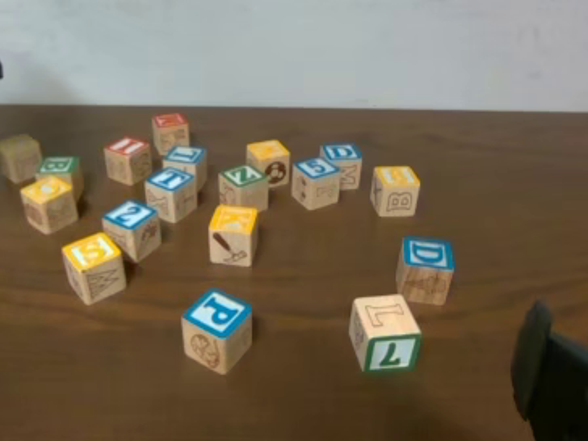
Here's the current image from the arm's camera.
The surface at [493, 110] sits 62.7 centimeters from the camera.
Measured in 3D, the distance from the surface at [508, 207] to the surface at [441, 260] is 14.9 centimeters.
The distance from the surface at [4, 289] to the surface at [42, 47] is 33.8 centimeters.
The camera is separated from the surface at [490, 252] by 40.1 centimeters.
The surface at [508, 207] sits 45.5 centimeters from the camera.
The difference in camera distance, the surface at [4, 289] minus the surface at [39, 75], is -23.6 centimeters.
